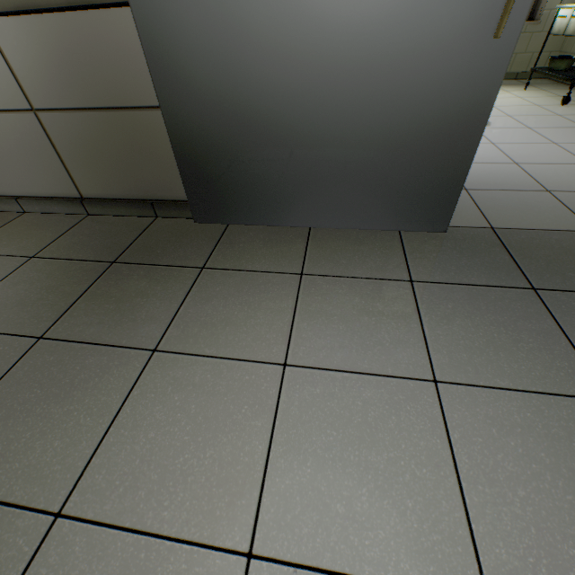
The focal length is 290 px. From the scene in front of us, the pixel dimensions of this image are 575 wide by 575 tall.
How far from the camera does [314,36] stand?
1.11 m

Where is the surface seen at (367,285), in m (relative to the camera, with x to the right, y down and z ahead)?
(0.36, -0.01, 1.30)

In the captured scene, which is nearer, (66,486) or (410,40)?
(66,486)

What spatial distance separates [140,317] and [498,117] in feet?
13.6

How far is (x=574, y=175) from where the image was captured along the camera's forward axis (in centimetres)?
204

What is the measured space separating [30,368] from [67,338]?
0.15 meters

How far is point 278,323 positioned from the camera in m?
1.16

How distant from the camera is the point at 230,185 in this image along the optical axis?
158 cm

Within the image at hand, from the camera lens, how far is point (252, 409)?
0.90m

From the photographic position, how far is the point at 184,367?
40.5 inches

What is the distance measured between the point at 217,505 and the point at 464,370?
2.80ft

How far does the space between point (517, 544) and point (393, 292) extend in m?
0.83

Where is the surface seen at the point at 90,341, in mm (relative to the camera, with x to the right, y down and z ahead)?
(-778, 215, 1135)

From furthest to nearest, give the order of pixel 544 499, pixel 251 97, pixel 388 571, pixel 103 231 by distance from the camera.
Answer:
pixel 103 231
pixel 251 97
pixel 544 499
pixel 388 571

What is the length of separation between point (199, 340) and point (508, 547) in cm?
103

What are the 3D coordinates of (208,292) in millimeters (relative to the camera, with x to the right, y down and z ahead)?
(-360, 23, 1315)

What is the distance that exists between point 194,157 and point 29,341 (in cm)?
111

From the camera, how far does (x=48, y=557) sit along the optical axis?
0.67 m

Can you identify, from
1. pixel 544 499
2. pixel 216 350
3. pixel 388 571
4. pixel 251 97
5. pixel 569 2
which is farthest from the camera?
pixel 569 2

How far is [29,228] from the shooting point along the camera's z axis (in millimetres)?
1842

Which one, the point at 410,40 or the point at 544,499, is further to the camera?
the point at 410,40

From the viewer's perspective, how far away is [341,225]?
5.38ft
